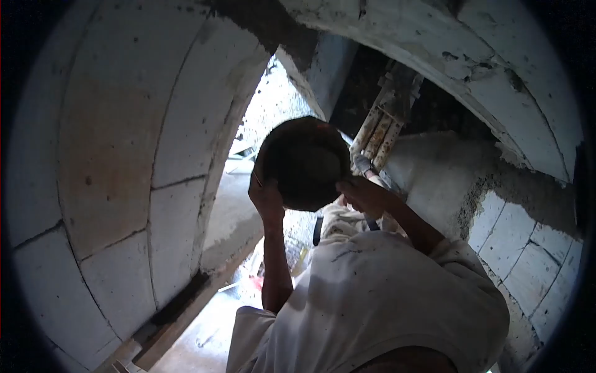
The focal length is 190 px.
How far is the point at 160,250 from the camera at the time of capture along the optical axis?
1.275 ft

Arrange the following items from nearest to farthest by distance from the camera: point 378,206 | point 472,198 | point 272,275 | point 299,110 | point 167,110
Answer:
point 167,110 → point 272,275 → point 378,206 → point 472,198 → point 299,110

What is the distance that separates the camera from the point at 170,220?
40.0 centimetres

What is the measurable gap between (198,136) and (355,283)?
426 millimetres

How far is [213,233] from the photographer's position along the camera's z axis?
1.01 meters

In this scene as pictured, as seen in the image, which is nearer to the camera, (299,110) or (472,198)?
(472,198)

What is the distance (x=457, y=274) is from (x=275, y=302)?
1.143 feet

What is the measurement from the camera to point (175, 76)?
0.23m

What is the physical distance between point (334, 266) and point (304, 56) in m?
0.74

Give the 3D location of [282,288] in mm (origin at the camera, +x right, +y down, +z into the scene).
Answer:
(-34, 210, 368)

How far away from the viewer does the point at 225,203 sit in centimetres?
137.9

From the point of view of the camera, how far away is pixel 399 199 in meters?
0.37

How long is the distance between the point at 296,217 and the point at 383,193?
9.030ft

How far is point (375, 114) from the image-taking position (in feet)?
4.11

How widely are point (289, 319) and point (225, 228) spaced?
3.181 ft

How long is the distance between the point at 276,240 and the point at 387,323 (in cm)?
26.3

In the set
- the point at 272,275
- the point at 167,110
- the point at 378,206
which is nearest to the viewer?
the point at 167,110

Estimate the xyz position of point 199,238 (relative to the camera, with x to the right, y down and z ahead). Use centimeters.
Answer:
(-35.1, 17.2, 59.9)

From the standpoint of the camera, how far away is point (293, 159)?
1.431 feet

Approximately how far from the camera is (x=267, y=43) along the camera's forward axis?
1.343 feet

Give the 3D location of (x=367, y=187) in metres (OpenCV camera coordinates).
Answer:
(0.158, -0.005, 0.416)
